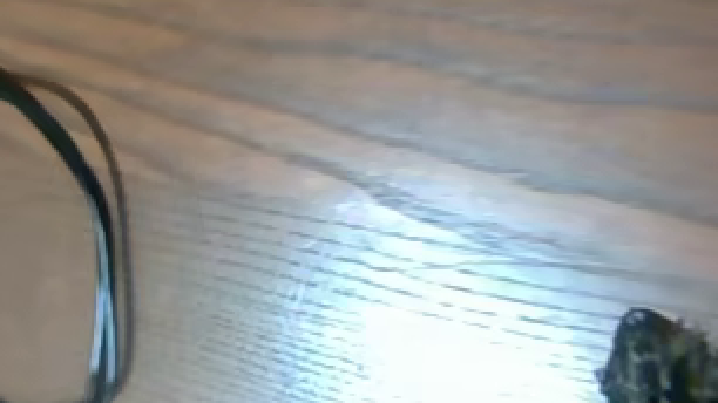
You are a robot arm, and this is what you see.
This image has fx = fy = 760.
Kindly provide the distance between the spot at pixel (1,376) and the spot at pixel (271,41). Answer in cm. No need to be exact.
Estimated: 21 centimetres.
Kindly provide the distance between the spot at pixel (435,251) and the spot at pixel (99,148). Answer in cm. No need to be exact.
Estimated: 13 centimetres.
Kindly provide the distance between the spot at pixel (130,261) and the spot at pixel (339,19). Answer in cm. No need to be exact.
Estimated: 13 centimetres.
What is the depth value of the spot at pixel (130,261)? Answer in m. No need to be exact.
Close to 0.28 metres.
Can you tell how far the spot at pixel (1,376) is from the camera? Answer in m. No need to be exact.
Depth: 0.33 metres.
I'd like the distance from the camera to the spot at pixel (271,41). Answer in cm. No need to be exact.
Maybe 24 centimetres.
